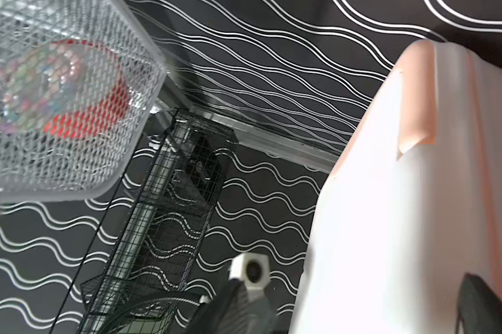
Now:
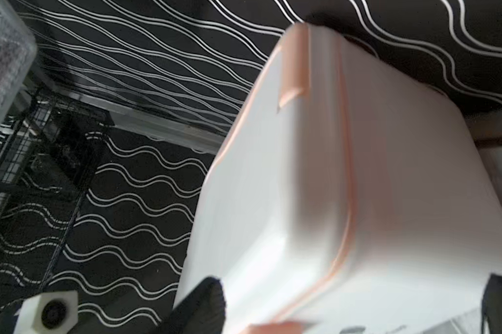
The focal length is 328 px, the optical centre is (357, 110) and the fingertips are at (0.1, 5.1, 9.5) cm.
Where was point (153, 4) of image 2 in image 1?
[272, 13]
